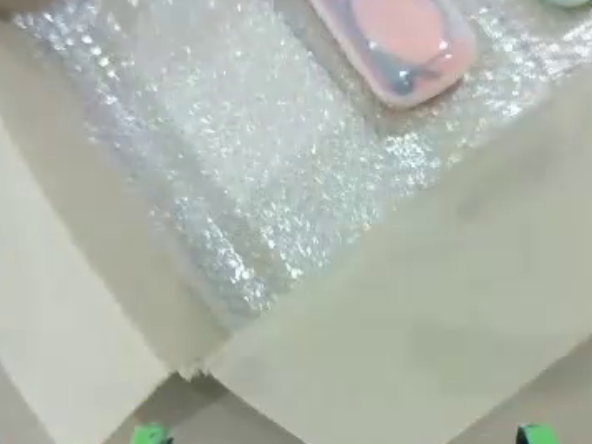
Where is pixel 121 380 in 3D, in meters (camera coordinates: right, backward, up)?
(-0.077, -0.247, -0.066)

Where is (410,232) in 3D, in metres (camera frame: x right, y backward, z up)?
(0.044, -0.228, -0.004)

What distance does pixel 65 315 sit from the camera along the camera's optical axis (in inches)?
10.13

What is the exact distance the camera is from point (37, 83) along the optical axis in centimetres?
31.7

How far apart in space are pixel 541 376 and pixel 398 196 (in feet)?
0.414

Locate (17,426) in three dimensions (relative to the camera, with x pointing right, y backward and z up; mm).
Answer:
(-195, -365, -132)

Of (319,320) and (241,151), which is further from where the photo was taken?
(241,151)

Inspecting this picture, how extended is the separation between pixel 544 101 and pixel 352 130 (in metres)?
0.122

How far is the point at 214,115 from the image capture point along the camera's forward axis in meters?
0.339

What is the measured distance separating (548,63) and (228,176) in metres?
0.186

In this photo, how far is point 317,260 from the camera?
317 mm

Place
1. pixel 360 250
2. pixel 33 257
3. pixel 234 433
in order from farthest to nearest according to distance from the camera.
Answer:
pixel 234 433 > pixel 33 257 > pixel 360 250

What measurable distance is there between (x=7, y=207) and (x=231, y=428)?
6.89 inches

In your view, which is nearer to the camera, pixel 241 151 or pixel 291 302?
pixel 291 302

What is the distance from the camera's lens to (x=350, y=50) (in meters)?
0.319

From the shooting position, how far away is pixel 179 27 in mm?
349

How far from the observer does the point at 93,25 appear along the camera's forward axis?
0.363 metres

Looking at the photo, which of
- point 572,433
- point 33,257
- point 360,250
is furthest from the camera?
point 572,433

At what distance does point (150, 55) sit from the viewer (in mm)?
352

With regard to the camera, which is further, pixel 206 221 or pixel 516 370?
pixel 206 221

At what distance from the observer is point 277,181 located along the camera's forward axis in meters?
0.327

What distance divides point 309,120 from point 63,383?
188mm

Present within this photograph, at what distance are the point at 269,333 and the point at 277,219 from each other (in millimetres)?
101
